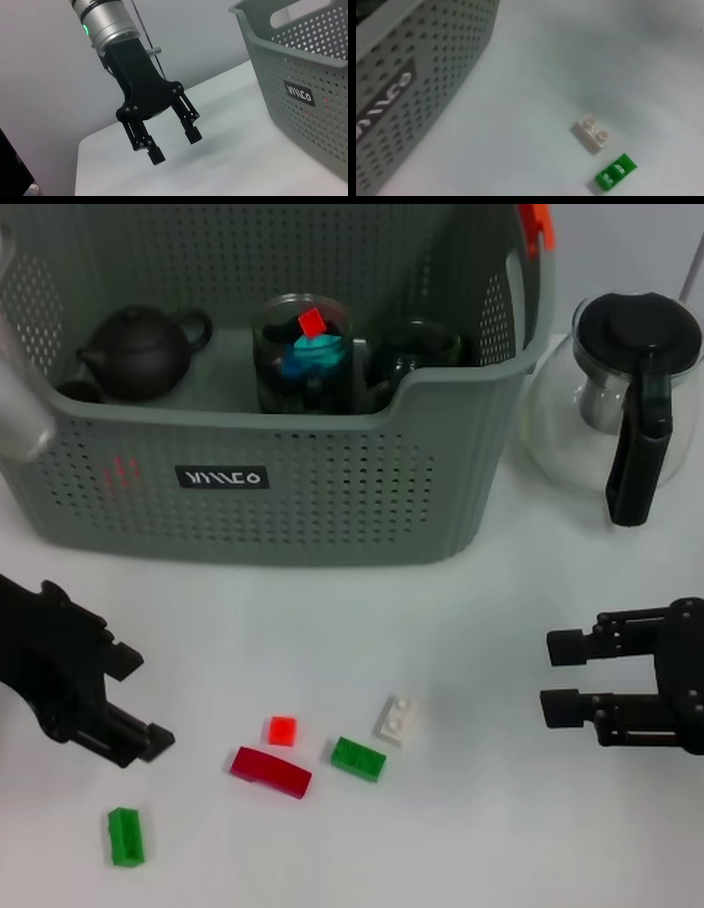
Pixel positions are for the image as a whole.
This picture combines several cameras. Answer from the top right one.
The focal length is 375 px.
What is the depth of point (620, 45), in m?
0.381
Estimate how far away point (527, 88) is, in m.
0.335
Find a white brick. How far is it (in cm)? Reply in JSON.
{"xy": [593, 132], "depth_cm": 31.8}
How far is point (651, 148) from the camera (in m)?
0.332
